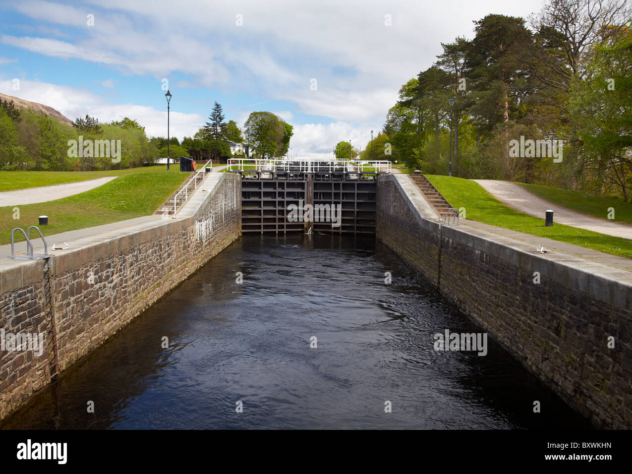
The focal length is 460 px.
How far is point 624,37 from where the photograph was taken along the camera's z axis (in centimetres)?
1932

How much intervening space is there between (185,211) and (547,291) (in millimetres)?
13573

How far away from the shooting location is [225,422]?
22.6ft

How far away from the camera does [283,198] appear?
29320 mm

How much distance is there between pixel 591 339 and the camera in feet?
21.4

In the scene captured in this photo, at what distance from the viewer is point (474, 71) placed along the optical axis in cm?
4237

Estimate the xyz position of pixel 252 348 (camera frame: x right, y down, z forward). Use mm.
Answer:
(-1377, 2396, 9854)

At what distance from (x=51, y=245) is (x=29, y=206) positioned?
396 inches

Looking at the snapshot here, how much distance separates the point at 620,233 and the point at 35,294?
48.4ft

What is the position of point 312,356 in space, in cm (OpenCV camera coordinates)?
(-7, 247, 948)

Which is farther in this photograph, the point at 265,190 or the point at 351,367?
the point at 265,190

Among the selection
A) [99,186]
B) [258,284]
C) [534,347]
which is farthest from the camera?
[99,186]

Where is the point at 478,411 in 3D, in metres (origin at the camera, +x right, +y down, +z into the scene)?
(2.60, 2.80, 7.37)

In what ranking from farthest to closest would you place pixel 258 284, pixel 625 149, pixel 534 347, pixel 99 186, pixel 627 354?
pixel 99 186, pixel 625 149, pixel 258 284, pixel 534 347, pixel 627 354

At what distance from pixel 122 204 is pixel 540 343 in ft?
57.3

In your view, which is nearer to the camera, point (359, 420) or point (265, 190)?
point (359, 420)

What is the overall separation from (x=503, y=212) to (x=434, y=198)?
3.54 meters

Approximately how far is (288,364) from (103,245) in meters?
4.52

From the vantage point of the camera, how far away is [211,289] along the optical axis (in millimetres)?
14940

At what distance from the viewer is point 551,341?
301 inches

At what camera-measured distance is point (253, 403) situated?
7.48 metres

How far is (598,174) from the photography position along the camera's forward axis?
21.6m

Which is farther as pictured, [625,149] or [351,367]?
[625,149]
